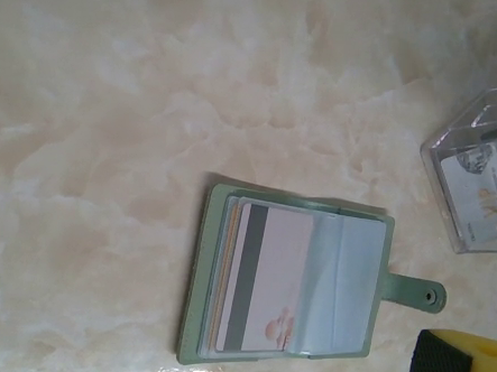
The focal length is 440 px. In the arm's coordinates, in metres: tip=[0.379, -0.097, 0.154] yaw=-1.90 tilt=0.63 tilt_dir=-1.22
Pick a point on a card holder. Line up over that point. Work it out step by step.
Card holder: at (290, 275)
Where the gripper would land: (54, 239)
Gap right in the picture: about 0.140 m
Gap up in the picture: about -0.032 m
Picture right, in the arm's axes = (cos(yaw), sin(yaw)) = (cos(-1.90), sin(-1.90)) = (-0.323, -0.946)
Picture up, in the arm's axes = (-sin(yaw), cos(yaw)) = (0.946, -0.323)
Move = gap right * picture right + gap up * picture up = 0.140 * (-0.323, -0.946) + (-0.032) * (0.946, -0.323) = (-0.075, -0.122) m
Goal = tip + move = (0.379, -0.097) + (-0.075, -0.122) = (0.304, -0.219) m
Length of the move = sqrt((-0.075)^2 + (-0.122)^2) = 0.143 m
Lined up before moving (within 0.02 m)? 0.143 >= 0.02, so no
